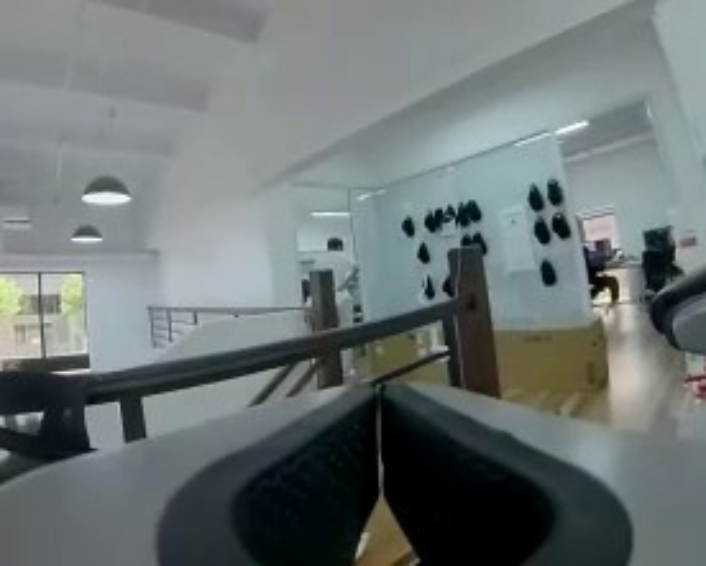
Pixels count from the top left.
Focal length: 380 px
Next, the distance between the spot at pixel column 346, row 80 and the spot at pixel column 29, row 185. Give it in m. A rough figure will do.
5.5
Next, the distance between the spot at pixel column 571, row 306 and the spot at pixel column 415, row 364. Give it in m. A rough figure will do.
2.4
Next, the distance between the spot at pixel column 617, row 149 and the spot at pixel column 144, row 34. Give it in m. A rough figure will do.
7.1
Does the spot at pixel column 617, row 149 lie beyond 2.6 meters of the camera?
Yes
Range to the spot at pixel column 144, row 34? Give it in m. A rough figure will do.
3.0
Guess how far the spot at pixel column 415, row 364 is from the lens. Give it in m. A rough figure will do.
1.7
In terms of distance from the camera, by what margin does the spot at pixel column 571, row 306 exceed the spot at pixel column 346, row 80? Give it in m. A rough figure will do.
0.9
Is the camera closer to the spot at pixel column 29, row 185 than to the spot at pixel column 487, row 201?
No
